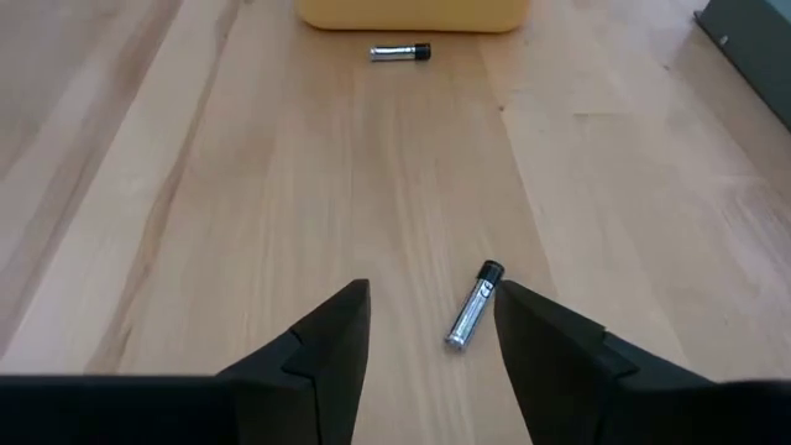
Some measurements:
The off-center distance of the silver battery at (473,307) from the gripper centerline is 0.9 inches right.
The forward distance from the fingertips along the gripper's axis to the silver battery at (473,307) is 2.1 inches.
